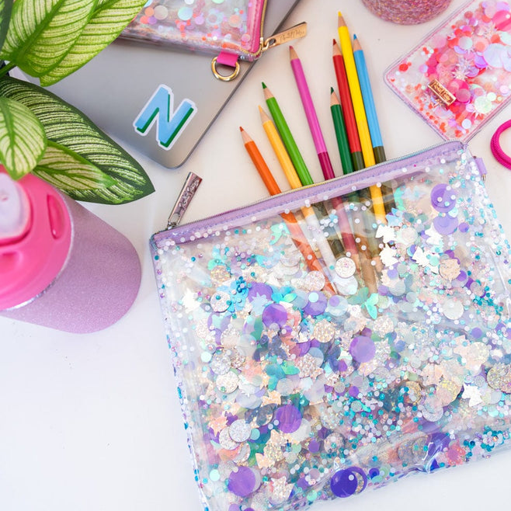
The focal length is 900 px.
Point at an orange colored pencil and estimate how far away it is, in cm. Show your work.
Pixel: (287, 215)
Edge pixels: (241, 126), (332, 293)
Size in the image = sqrt((332 - 241)^2 + (293 - 126)^2) = 190 px
Real size: about 11.8 cm
Depth = focal length * real size / size in the image = 900 * 11.8 / 190 = 55.9 cm
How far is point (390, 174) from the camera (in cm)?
55.5
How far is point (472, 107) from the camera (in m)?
0.591
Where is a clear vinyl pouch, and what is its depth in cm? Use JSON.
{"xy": [349, 338], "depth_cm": 54.4}
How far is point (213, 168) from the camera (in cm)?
59.9
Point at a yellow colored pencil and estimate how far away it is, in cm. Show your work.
Pixel: (359, 116)
Edge pixels: (339, 12), (381, 223)
Size in the image = sqrt((381 - 339)^2 + (223 - 12)^2) = 215 px
Real size: about 14.1 cm
Depth = focal length * real size / size in the image = 900 * 14.1 / 215 = 59.0 cm
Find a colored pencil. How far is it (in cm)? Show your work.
Pixel: (321, 147)
Edge pixels: (290, 46), (352, 256)
Size in the image = sqrt((352 - 290)^2 + (256 - 46)^2) = 219 px
Real size: about 14.3 cm
Depth = focal length * real size / size in the image = 900 * 14.3 / 219 = 58.8 cm
